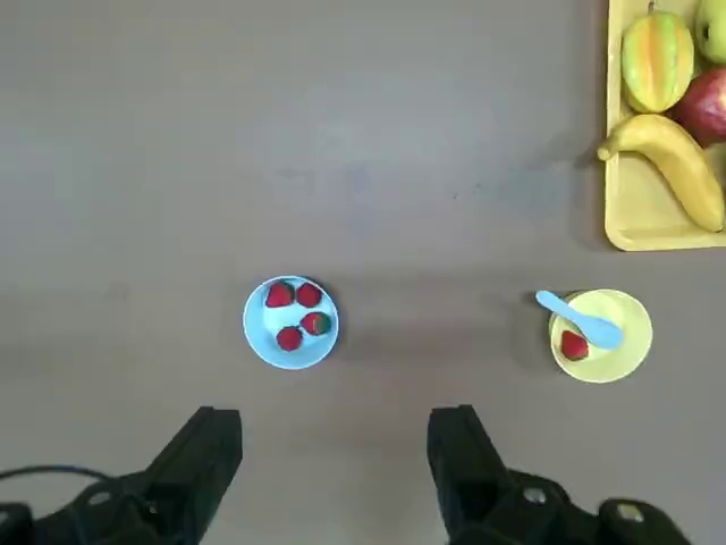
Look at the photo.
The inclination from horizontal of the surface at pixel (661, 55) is 48°.
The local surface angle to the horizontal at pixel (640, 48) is 29°.
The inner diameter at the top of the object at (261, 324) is 4.4 inches.
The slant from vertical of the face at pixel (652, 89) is 55°.
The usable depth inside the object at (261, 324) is 1.3 inches.
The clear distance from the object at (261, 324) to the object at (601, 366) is 10.3 inches.
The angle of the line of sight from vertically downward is 10°.
